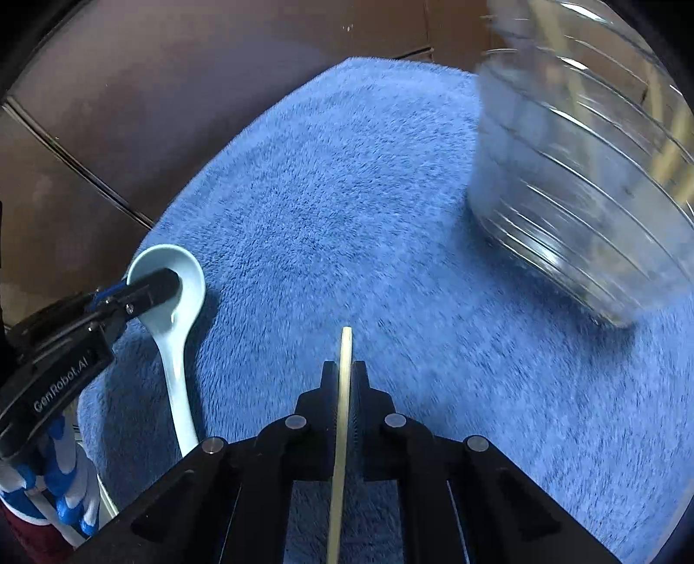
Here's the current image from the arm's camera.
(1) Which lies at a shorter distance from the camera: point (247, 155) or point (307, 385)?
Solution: point (307, 385)
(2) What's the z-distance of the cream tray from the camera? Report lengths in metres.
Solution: No cream tray in this image.
